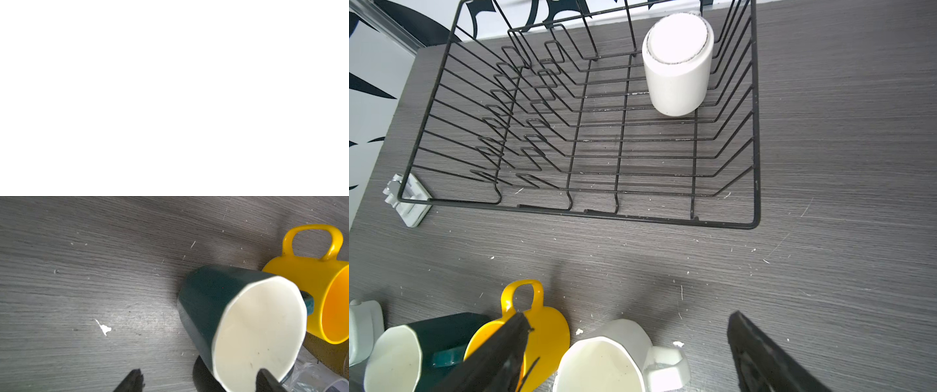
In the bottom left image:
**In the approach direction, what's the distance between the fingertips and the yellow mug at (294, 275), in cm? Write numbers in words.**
Twelve centimetres

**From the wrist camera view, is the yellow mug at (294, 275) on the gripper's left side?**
Nope

